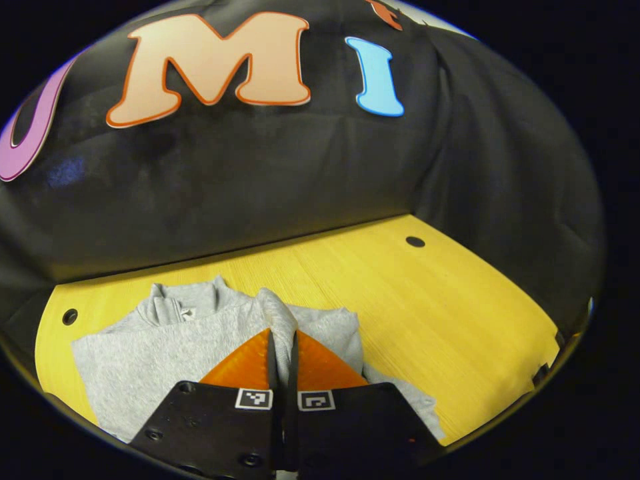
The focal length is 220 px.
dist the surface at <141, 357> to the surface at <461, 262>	66.7 centimetres.
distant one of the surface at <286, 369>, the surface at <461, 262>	The surface at <461, 262>.
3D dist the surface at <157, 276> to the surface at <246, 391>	37.5 centimetres.
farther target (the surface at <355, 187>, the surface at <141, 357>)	The surface at <355, 187>.
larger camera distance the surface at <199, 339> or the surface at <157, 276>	The surface at <157, 276>.
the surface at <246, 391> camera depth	5.9 centimetres.
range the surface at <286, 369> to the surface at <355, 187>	40.8 centimetres.
